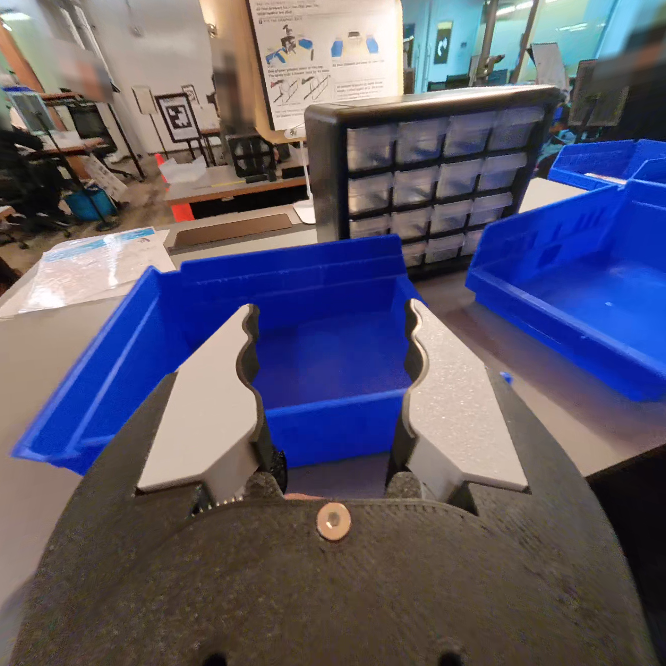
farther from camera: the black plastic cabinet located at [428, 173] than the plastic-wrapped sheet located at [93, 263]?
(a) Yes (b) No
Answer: (b)
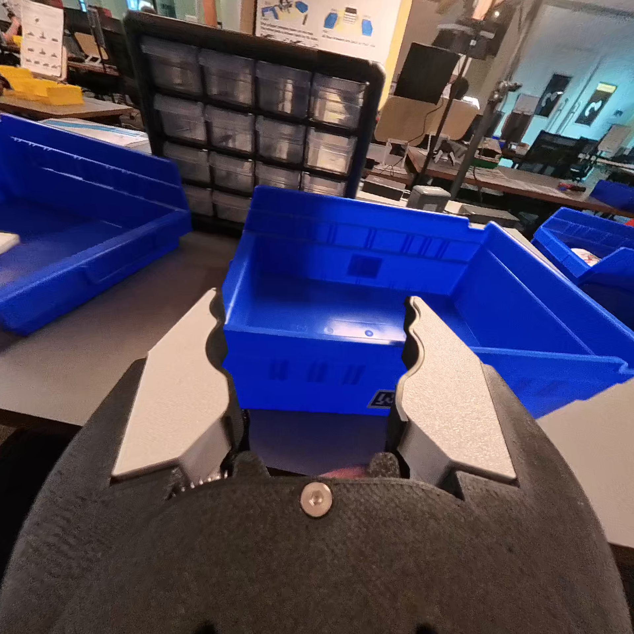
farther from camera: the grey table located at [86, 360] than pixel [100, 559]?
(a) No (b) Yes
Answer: (b)
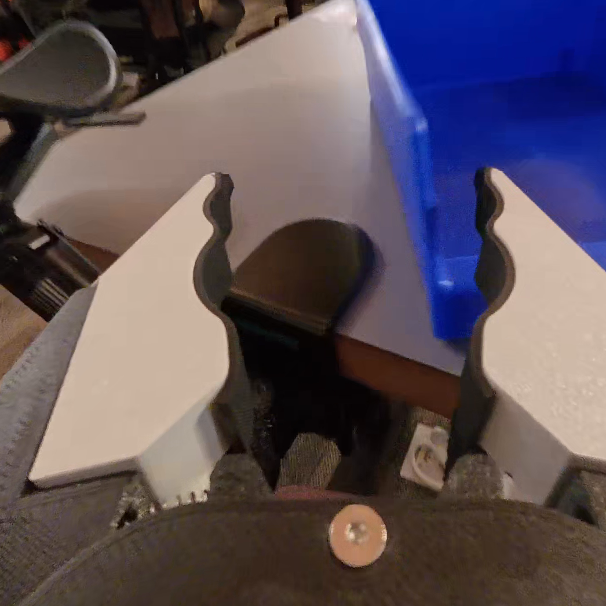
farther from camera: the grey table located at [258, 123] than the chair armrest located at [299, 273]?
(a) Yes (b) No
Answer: (a)
